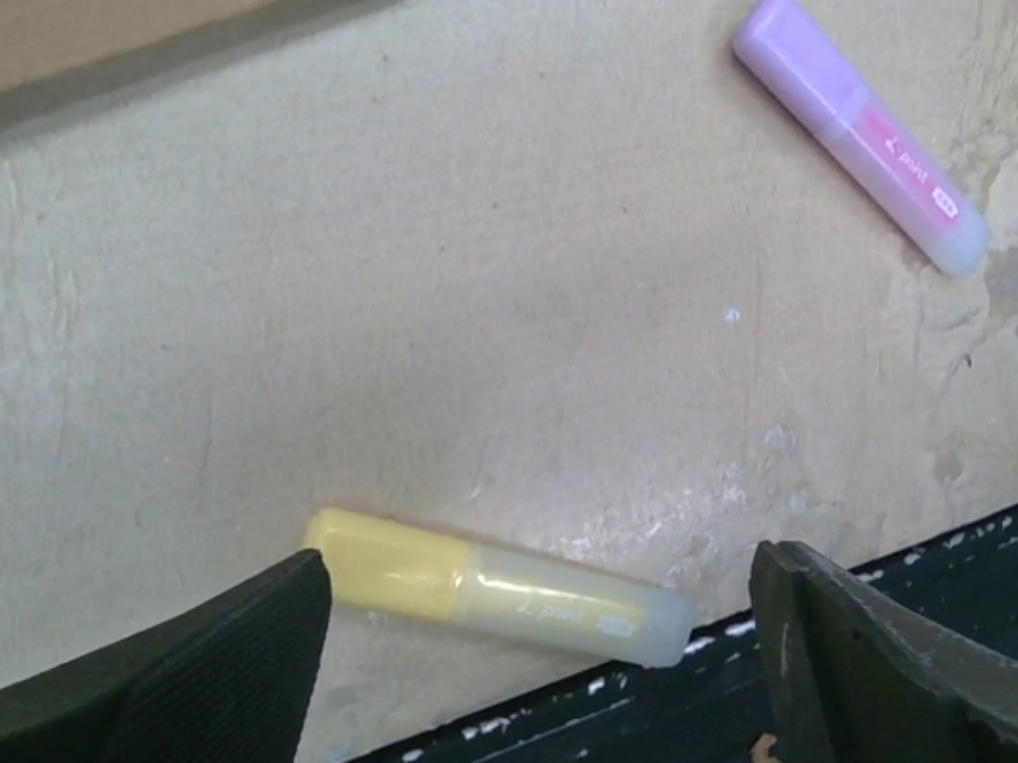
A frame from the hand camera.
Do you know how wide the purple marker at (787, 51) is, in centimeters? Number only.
2.2
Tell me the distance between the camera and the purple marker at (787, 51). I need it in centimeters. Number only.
24.9
